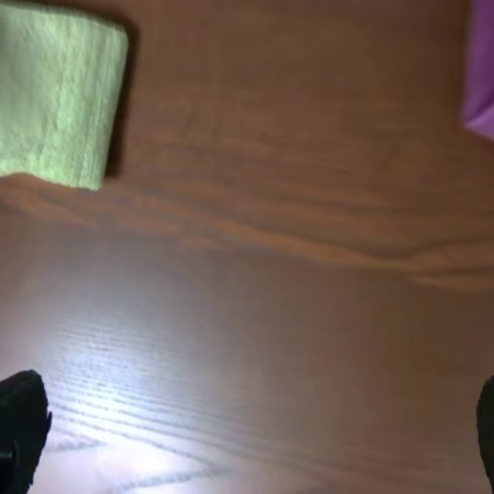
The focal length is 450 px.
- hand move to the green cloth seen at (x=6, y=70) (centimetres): 18.4 left, then 5.3 up, then 27.1 forward
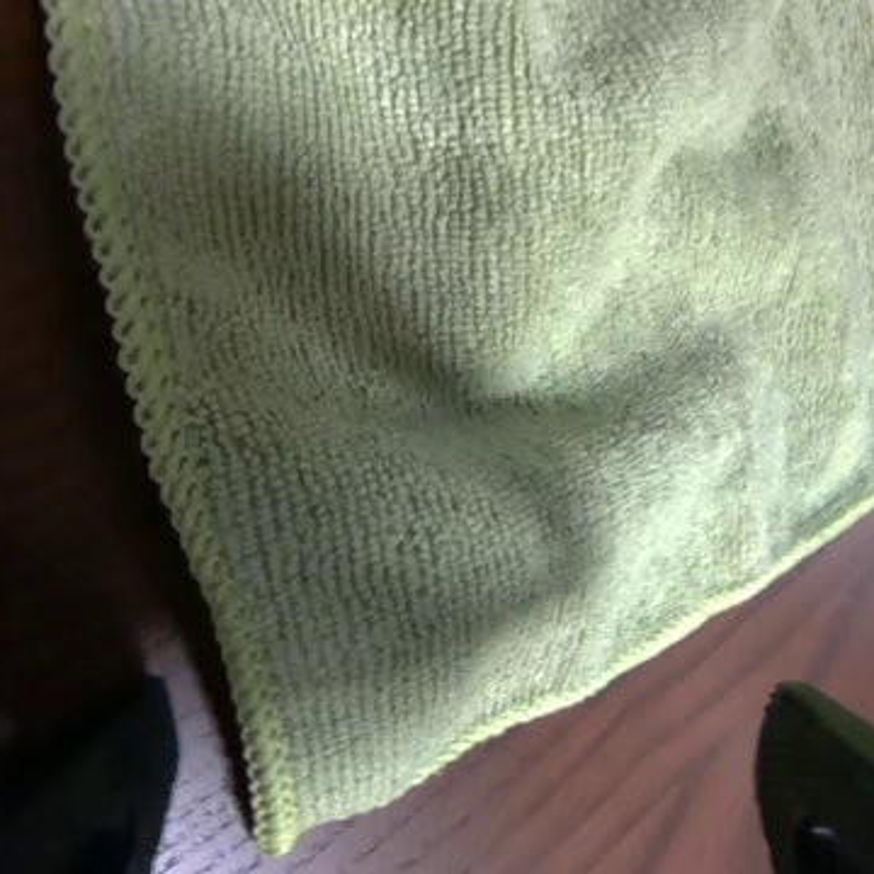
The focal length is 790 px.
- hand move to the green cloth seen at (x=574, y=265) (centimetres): 1.9 right, then 4.1 up, then 5.6 forward
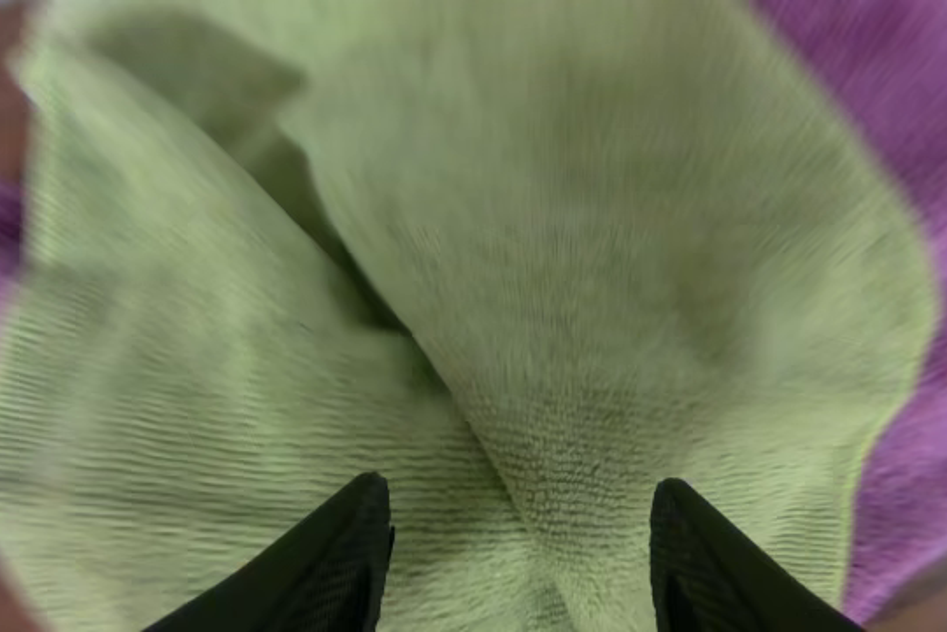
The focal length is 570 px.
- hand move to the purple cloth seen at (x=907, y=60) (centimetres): 11.1 right, then 7.0 up, then 10.6 forward
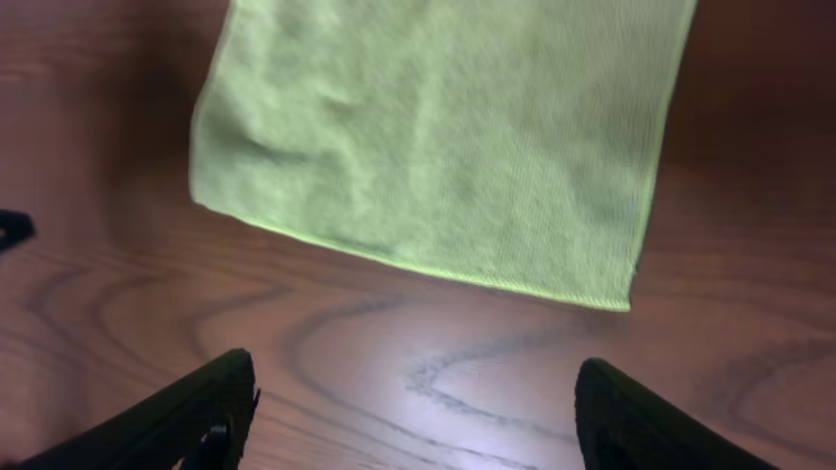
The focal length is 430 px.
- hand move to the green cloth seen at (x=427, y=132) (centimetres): 0.6 right, then 2.4 up, then 16.7 forward
